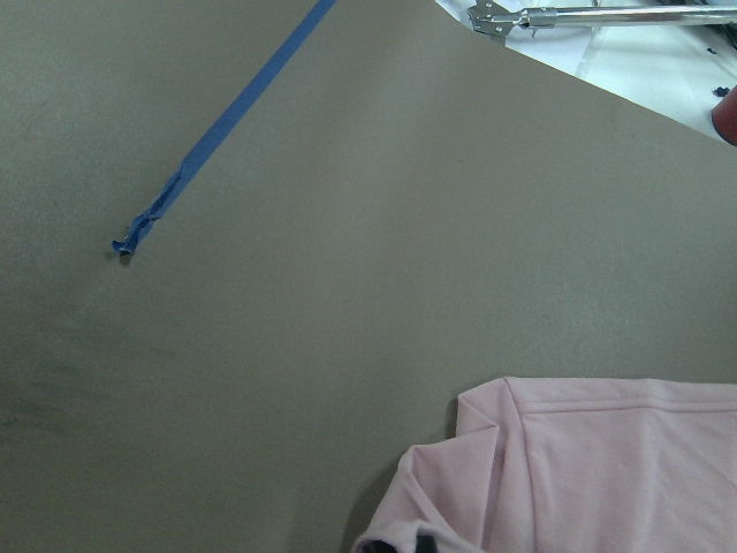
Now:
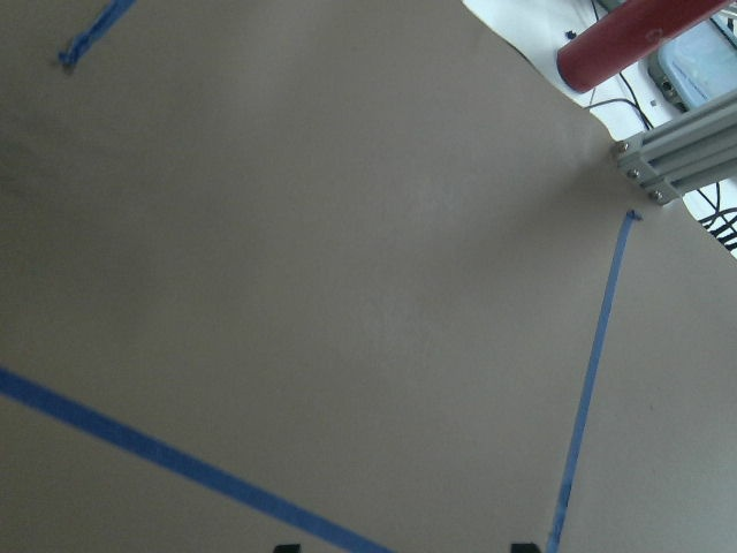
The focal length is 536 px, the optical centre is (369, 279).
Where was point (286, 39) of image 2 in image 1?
[376, 169]
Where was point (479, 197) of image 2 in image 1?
[674, 309]
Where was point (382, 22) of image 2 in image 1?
[490, 124]
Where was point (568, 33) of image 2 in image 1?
[717, 91]
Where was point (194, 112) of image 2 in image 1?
[273, 277]
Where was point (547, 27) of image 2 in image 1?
[689, 89]
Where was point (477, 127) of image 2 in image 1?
[643, 217]
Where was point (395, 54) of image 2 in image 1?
[513, 155]
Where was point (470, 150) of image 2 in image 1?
[642, 248]
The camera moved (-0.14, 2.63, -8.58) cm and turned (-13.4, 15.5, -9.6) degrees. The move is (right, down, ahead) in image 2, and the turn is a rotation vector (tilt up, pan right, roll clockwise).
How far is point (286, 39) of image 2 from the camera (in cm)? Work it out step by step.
In image 1: (376, 169)
Lens distortion: small
Corrected for the turn = (376, 169) rotated by (13.4, -15.5, 9.6) degrees = (255, 13)
Parallax in x = 255 − 286 = -31 px
Pixels from centre = 255 − 369 = -114 px
Depth = (focal length × move right − pixels from centre × move ahead) / parallax = (536 × (-0.14) − (-114) × (-8.58)) / (-31) = (-75.04 − 978.12) / (-31) = -1053.16 / (-31) = 34.0 cm
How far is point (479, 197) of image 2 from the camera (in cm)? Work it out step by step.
In image 1: (674, 309)
Lens distortion: small
Corrected for the turn = (674, 309) rotated by (13.4, -15.5, 9.6) degrees = (507, 220)
Parallax in x = 507 − 479 = 28 px
Pixels from centre = 507 − 369 = 138 px
Depth = (focal length × move right − pixels from centre × move ahead) / parallax = (536 × (-0.14) − 138 × (-8.58)) / 28 = (-75.04 − (-1184.04)) / 28 = 1109 / 28 = 39.6 cm
